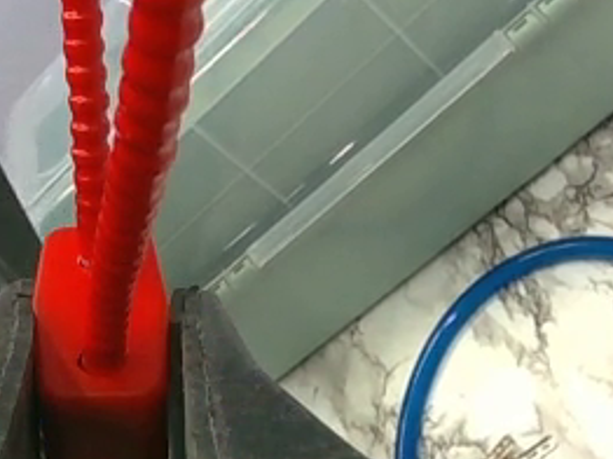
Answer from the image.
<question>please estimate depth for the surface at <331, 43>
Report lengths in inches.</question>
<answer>approx. 19.0 inches</answer>
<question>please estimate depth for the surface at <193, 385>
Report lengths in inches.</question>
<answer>approx. 3.9 inches</answer>
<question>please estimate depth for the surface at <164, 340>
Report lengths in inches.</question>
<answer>approx. 4.8 inches</answer>
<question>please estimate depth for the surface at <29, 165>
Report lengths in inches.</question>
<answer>approx. 22.3 inches</answer>
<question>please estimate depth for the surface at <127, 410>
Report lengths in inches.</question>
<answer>approx. 4.6 inches</answer>
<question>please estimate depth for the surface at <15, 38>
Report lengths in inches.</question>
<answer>approx. 29.3 inches</answer>
